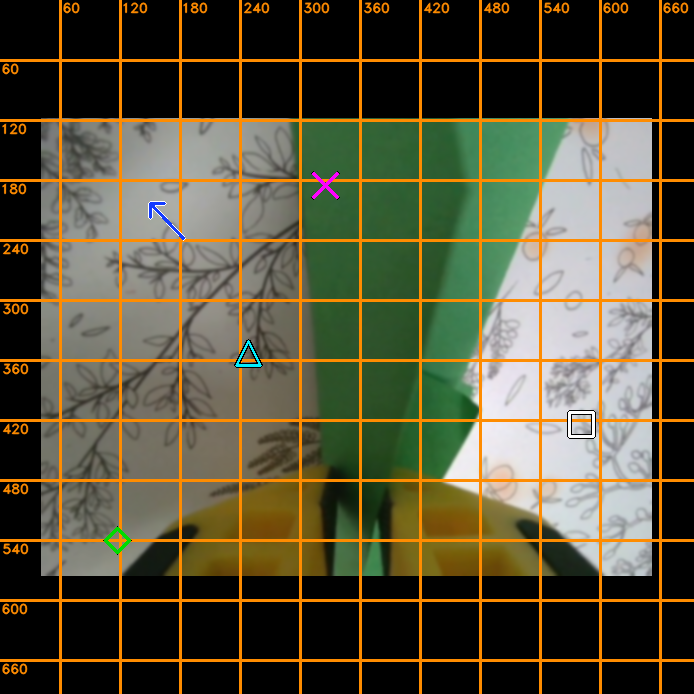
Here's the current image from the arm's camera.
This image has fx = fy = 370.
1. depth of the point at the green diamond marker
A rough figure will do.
~4 in
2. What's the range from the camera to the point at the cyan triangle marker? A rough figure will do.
~4 in
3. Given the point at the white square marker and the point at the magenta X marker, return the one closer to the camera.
The point at the magenta X marker
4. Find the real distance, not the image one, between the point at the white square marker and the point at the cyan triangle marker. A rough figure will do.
~4 in
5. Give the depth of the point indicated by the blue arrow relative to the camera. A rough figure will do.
~3 in
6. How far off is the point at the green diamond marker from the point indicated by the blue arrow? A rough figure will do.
~3 in
